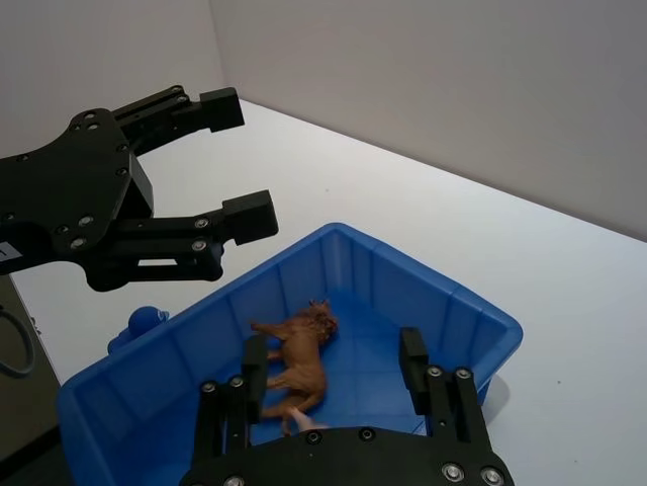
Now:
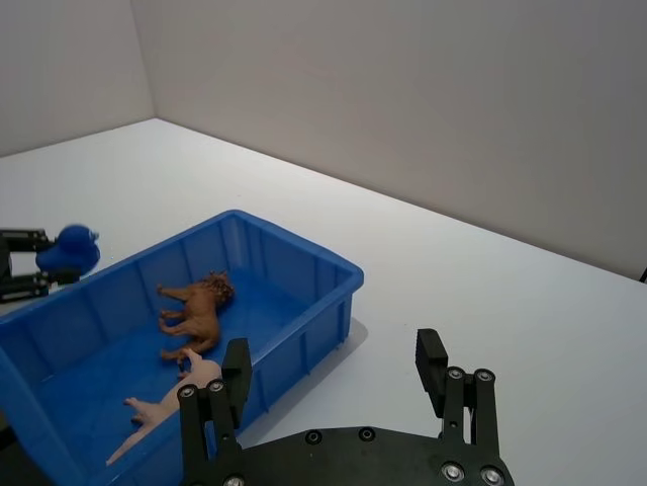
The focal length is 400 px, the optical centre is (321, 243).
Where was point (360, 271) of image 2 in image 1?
[517, 326]
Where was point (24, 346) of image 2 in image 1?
[108, 399]
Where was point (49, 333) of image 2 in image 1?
[133, 382]
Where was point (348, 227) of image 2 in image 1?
[463, 236]
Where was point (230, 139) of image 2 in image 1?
[312, 120]
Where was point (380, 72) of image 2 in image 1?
[514, 39]
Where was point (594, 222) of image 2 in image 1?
out of view
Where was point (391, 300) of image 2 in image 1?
[535, 344]
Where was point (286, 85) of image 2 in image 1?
[384, 58]
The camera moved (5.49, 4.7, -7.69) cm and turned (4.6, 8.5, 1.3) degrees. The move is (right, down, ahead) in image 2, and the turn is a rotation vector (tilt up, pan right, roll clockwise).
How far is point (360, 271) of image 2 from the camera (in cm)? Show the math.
In image 1: (517, 326)
Lens distortion: small
Without the rotation = (517, 326) rotated by (-4.6, -8.5, -1.3) degrees = (453, 351)
Disparity in x = 453 - 360 = 93 px
Pixels from centre = 453 - 321 = 132 px
Depth = (focal length * move right - pixels from centre * move ahead) / disparity = (400 * 5.49 - 132 * (-7.69)) / 93 = (2196 - (-1015.08)) / 93 = 3211.08 / 93 = 34.5 cm
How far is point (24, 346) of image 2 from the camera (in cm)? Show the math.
In image 1: (108, 399)
Lens distortion: small
Without the rotation = (108, 399) rotated by (-4.6, -8.5, -1.3) degrees = (19, 462)
Disparity in y = 462 - 346 = 116 px
Pixels from centre = 462 - 243 = 219 px
Depth = (focal length * move down - pixels from centre * move ahead) / disparity = (400 * 4.7 - 219 * (-7.69)) / 116 = (1880 - (-1684.11)) / 116 = 3564.11 / 116 = 30.7 cm
